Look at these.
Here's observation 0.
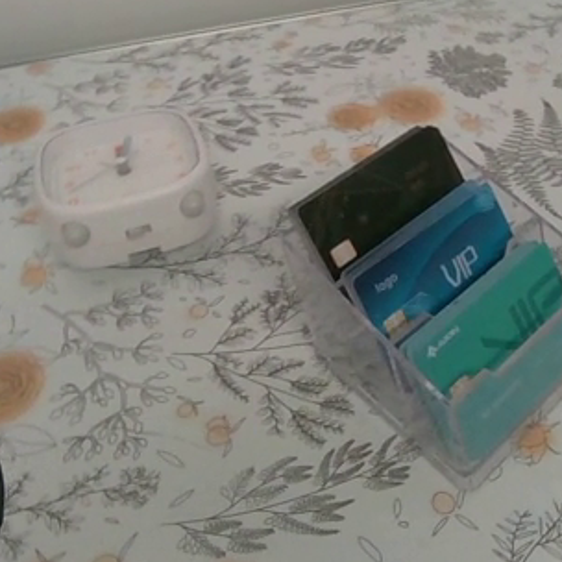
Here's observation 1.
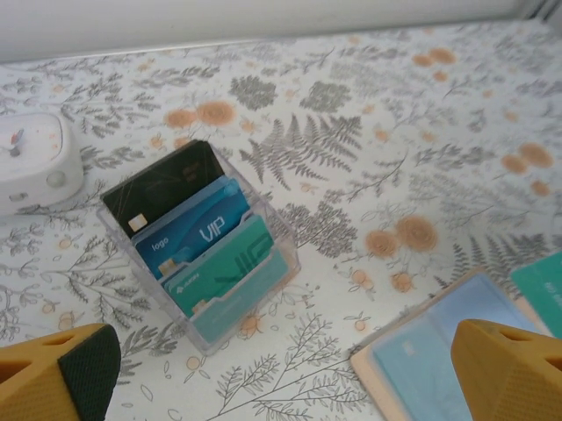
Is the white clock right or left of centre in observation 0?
left

